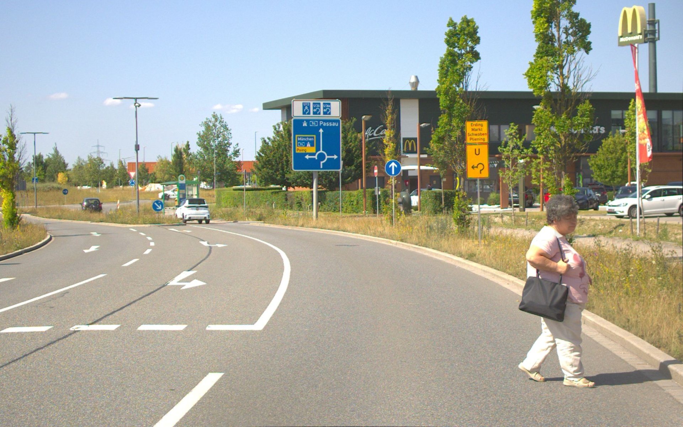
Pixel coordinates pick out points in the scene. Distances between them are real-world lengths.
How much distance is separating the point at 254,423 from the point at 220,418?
291mm

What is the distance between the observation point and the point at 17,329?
13.7m

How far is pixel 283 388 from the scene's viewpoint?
373 inches

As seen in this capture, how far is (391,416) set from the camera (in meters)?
8.32

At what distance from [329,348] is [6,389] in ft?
11.8

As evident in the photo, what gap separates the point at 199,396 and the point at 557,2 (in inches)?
641

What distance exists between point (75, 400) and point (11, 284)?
42.9ft

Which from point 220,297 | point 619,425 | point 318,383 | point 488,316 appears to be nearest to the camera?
point 619,425

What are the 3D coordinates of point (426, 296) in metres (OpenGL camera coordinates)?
(1.29, -1.28, -17.94)

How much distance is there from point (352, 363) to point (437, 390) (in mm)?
1634

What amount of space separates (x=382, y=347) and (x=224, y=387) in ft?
9.07

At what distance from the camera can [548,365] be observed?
967 centimetres

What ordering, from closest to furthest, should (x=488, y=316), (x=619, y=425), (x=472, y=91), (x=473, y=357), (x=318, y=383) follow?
(x=619, y=425) < (x=318, y=383) < (x=473, y=357) < (x=488, y=316) < (x=472, y=91)

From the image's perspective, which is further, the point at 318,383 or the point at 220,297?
the point at 220,297

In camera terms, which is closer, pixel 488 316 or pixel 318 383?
pixel 318 383

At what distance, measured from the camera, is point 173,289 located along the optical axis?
18.8 meters

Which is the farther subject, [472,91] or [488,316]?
[472,91]

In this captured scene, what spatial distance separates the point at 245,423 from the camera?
8.12 m

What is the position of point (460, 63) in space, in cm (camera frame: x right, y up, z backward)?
(338, 404, -3402)

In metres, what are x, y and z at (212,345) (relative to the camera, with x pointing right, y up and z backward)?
(-1.25, -1.34, -12.11)

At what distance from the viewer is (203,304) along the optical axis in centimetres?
1629

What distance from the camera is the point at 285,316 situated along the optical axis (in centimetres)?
1494

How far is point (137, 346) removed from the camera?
11953 mm
